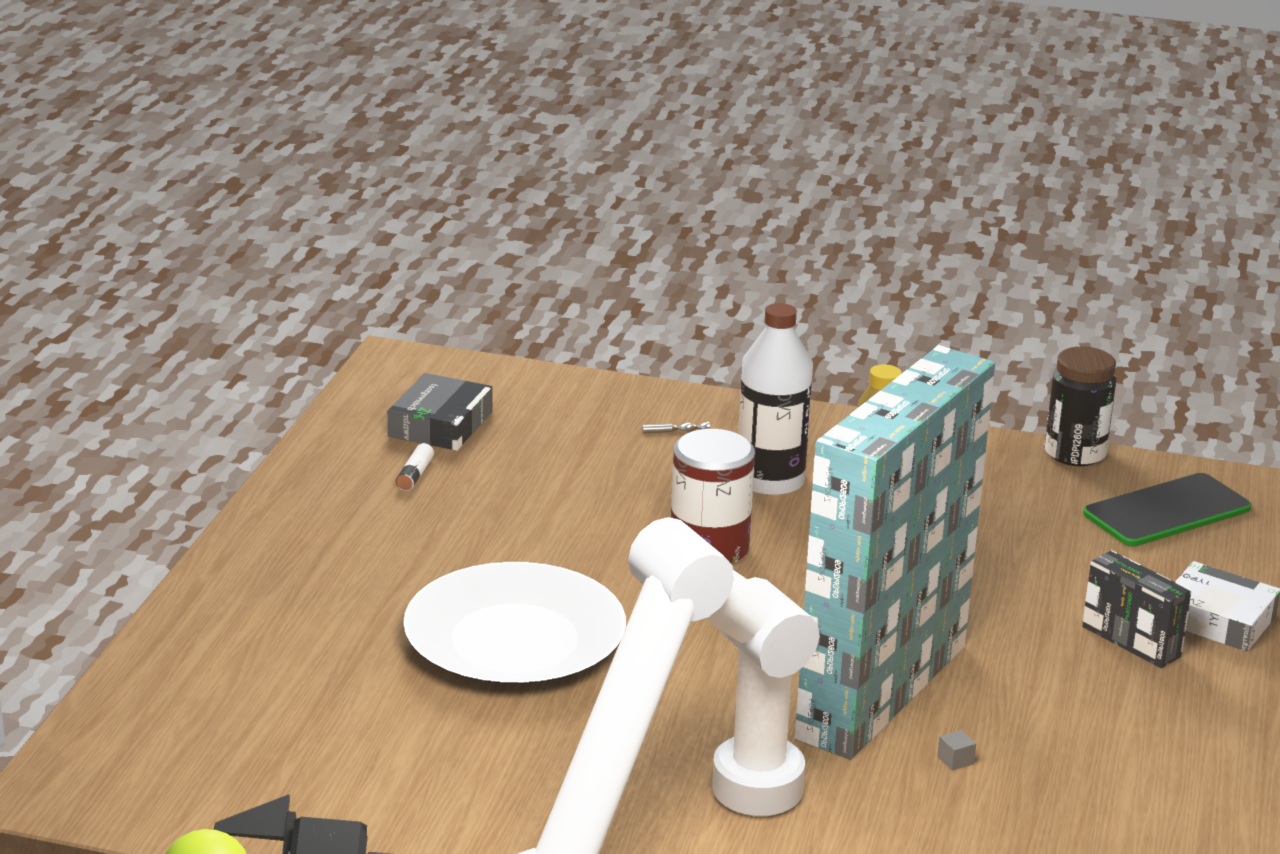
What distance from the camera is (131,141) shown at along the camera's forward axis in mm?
5660

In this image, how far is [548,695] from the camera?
2.088 m

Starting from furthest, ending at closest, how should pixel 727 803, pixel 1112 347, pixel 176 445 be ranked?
pixel 1112 347 > pixel 176 445 > pixel 727 803

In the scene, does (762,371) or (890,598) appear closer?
(890,598)

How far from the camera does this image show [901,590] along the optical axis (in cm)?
200.6

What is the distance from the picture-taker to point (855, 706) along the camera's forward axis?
199.2cm

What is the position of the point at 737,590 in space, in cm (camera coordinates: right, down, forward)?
(7.3, 12.2, 184.4)

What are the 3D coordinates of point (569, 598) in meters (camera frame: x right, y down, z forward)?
(-0.063, 0.152, 2.203)

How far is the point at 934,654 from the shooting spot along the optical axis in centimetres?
211.3

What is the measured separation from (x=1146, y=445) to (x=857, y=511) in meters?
2.696

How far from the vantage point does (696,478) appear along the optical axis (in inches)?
87.88

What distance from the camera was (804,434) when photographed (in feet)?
7.838

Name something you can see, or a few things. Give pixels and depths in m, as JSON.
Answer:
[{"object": "box", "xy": [1228, 606], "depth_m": 2.191}]

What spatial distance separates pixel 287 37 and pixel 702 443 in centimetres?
428.8

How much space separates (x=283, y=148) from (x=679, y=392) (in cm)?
323.5

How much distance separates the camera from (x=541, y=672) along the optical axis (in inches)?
82.78

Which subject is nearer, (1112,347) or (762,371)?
(762,371)

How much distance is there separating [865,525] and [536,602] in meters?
0.402
